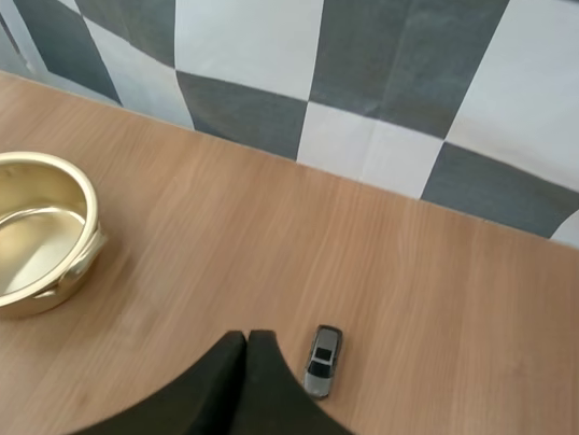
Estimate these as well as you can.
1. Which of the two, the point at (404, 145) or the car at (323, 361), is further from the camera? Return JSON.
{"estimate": "point at (404, 145)"}
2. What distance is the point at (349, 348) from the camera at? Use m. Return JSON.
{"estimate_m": 0.395}
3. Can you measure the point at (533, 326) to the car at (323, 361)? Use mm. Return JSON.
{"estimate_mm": 227}
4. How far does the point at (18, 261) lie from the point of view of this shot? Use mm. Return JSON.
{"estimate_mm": 418}
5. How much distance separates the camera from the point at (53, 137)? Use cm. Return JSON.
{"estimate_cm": 52.1}
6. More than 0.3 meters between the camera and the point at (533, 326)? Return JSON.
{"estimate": true}
